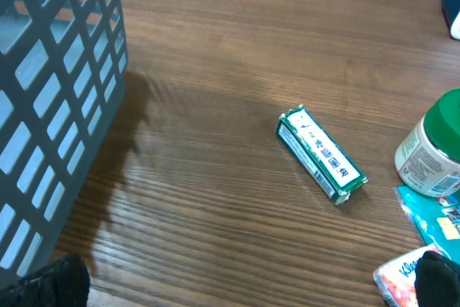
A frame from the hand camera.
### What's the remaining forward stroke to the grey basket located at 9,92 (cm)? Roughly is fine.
7 centimetres.

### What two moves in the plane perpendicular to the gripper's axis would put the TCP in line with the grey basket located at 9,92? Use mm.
114 millimetres left; 35 millimetres up.

